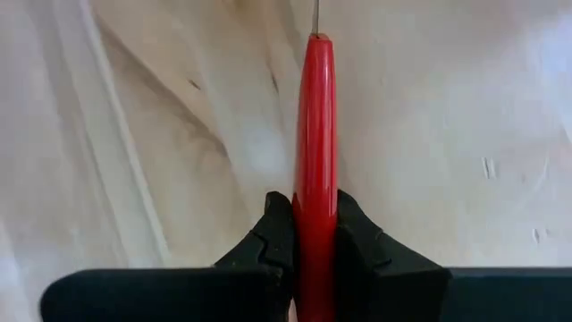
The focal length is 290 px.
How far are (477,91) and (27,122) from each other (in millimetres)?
237

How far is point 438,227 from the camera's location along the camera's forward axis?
5.15 inches

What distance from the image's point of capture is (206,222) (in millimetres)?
149

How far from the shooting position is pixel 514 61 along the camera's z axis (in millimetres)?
125

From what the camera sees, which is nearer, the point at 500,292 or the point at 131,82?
the point at 500,292

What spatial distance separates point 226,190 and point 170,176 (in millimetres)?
32

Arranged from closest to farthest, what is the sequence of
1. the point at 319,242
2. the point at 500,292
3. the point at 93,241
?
the point at 500,292, the point at 319,242, the point at 93,241

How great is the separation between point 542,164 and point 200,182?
15.5 cm

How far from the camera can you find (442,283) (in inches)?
1.40

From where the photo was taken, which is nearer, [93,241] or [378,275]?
[378,275]

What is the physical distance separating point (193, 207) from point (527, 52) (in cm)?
16.9

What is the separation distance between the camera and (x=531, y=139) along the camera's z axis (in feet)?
0.407

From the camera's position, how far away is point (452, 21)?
5.10 inches

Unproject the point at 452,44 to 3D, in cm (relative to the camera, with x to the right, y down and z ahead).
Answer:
(7.6, -5.1, 12.9)

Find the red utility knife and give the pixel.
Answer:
(313, 152)

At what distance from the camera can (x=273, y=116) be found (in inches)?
5.66

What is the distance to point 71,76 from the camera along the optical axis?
162 mm

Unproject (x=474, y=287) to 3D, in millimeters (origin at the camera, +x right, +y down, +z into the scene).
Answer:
(23, 16, 35)
